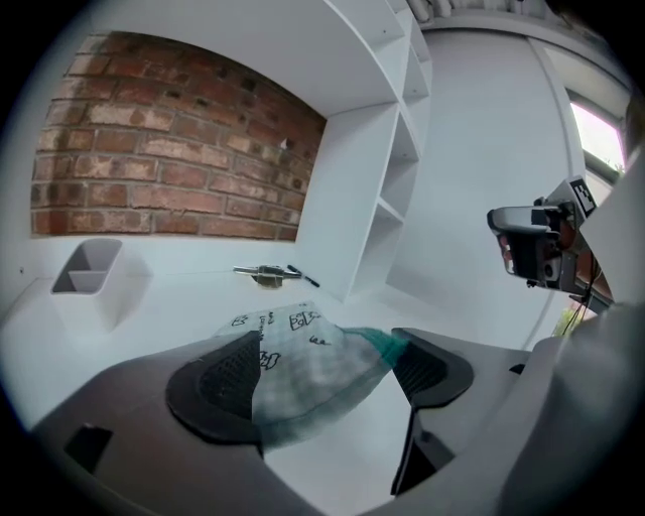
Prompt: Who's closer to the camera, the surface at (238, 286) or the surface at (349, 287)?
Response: surface at (238, 286)

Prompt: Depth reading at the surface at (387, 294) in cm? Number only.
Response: 47.7

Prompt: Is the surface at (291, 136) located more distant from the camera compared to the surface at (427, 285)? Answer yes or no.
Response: No

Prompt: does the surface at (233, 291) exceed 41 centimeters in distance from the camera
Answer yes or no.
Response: No

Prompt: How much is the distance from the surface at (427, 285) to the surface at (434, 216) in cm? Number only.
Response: 29.5

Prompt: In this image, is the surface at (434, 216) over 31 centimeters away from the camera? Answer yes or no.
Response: Yes

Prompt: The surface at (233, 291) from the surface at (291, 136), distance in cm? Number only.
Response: 48.4

